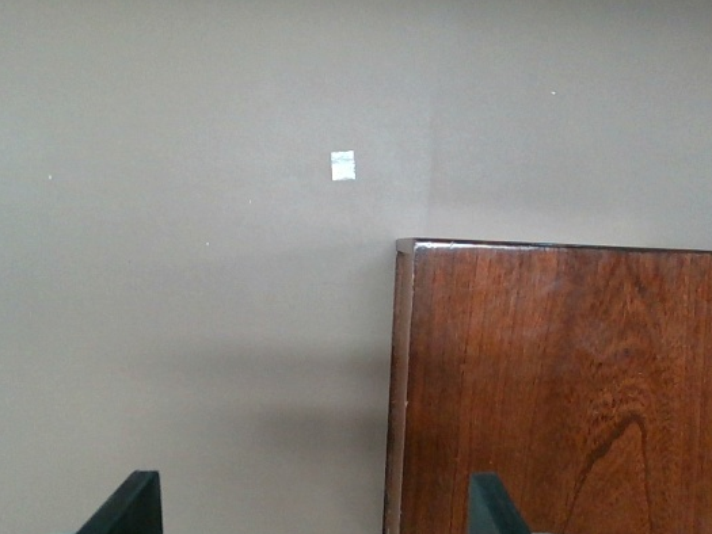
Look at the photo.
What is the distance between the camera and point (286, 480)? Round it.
Roughly 57 centimeters from the viewpoint.
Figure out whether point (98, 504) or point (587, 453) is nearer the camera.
That would be point (587, 453).
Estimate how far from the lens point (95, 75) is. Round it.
Around 55 centimeters.
